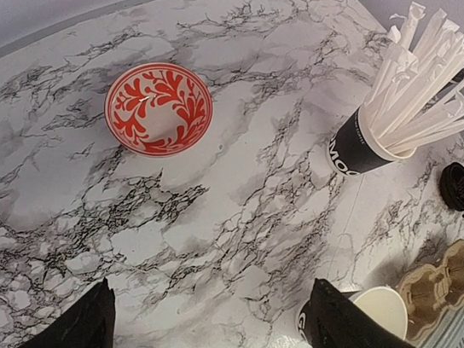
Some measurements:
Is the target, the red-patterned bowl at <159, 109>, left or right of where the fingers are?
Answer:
left
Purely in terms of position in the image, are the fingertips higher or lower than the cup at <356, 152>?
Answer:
lower
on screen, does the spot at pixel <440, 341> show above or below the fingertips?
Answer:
below
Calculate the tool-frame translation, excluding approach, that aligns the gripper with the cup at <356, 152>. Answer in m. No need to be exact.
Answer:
0.17 right / 0.05 down
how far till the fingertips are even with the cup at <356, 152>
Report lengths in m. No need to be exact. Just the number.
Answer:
0.22
